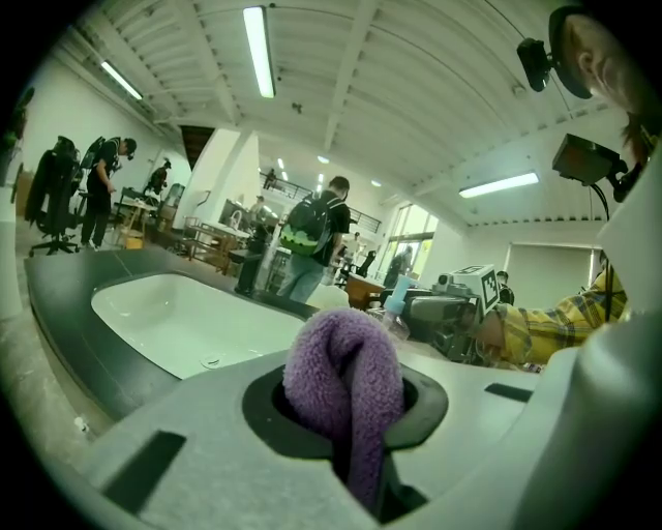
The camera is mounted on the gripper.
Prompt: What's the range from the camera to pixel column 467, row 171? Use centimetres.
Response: 176.7 centimetres

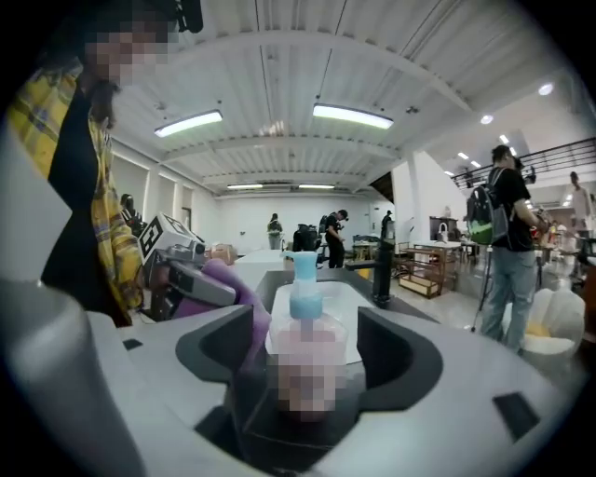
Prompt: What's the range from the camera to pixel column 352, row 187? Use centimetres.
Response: 469.8 centimetres

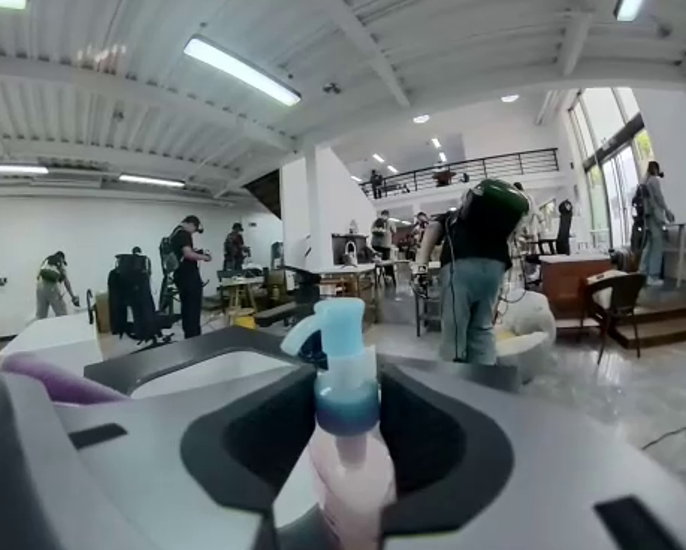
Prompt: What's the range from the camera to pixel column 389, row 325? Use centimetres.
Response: 282.2 centimetres

